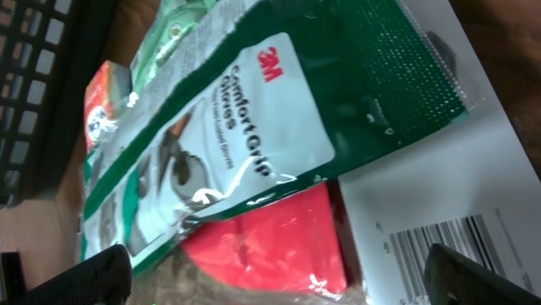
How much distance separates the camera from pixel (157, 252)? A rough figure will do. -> 17 centimeters
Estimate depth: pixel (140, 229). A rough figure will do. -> 16 centimeters
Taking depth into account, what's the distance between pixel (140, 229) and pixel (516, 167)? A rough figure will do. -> 17 centimeters
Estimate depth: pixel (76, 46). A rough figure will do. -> 38 centimeters
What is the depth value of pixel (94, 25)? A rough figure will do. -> 39 centimeters
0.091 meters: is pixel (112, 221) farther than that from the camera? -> Yep
